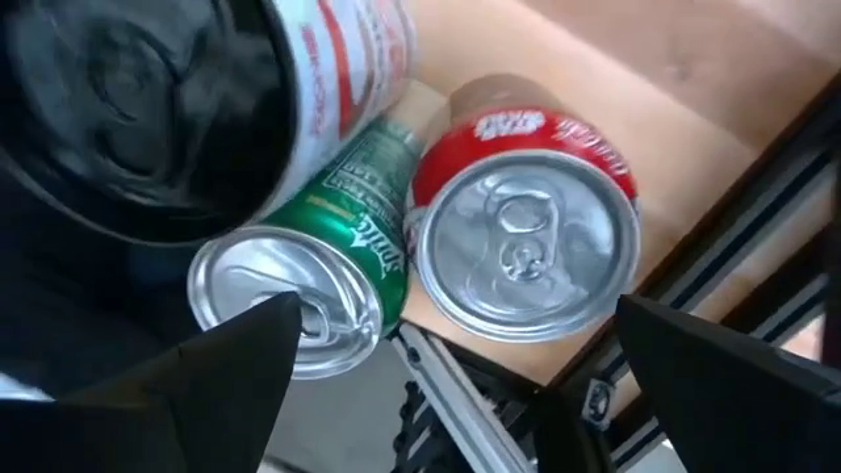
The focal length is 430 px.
To close the gap between the cola can seen at (521, 227) and the green can seen at (322, 251) by moving only the green can seen at (322, 251), which way should the arm slide it in the image, right or left?

right

A person facing the same way as the camera: which side of the cola can seen at (521, 227) is the green can seen at (322, 251) on for them, right or left?

left

